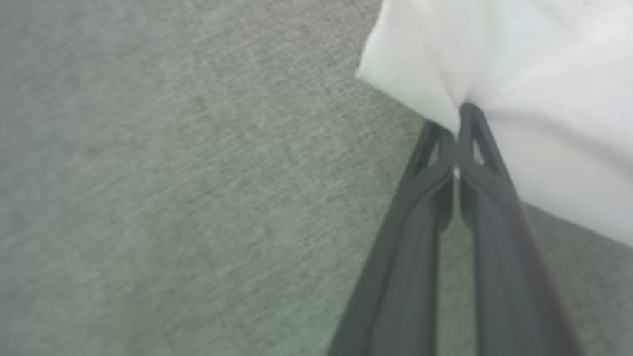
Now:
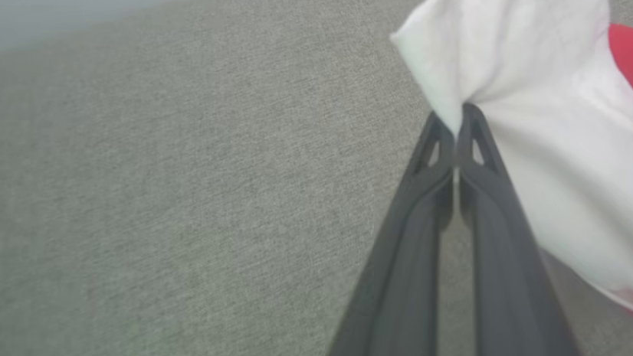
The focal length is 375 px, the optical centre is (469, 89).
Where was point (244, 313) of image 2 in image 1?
[98, 255]
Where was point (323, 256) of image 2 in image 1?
[195, 166]
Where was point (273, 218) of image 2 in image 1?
[114, 117]
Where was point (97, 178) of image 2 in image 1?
out of view
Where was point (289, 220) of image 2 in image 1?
[137, 117]
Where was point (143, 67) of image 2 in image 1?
out of view
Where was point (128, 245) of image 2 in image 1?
out of view
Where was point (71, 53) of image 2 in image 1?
out of view
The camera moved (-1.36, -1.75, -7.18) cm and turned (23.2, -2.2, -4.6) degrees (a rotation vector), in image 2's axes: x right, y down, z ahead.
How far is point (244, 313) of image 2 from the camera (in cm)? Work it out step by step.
Same point in image 1: (98, 255)
Lens distortion: too large to triangulate
Estimated depth ≈ 15.1 cm
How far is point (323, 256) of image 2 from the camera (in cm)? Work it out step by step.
Same point in image 1: (195, 166)
Lens distortion: too large to triangulate
Estimated depth ≈ 16.5 cm
